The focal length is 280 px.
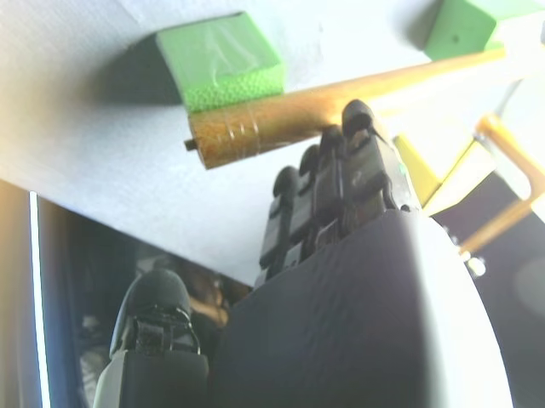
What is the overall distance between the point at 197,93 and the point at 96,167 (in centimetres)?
12.7

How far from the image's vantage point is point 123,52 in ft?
0.508

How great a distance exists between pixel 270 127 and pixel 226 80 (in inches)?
1.14

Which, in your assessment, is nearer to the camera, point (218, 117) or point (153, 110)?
point (218, 117)

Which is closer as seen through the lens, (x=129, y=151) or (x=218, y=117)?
(x=218, y=117)

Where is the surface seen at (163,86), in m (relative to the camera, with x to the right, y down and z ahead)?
(-0.083, -0.084, 0.180)

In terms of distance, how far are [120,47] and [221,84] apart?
0.232 feet

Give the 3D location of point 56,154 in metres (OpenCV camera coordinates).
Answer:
(-0.156, -0.042, 0.184)

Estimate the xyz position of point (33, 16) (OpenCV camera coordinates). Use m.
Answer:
(-0.121, -0.094, 0.126)

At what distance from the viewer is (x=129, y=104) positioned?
180mm

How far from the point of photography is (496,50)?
200 millimetres

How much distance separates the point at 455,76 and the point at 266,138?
0.435 ft

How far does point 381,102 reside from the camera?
161 mm

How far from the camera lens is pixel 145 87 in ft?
0.577

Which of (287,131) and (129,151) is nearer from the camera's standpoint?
(287,131)

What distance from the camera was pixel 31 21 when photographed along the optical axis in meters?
0.127

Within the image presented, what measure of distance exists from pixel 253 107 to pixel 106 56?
9.2 centimetres

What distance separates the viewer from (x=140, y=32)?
151 mm

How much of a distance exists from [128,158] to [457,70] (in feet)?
0.781

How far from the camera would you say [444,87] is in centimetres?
17.6

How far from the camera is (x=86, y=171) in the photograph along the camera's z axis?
0.672 ft
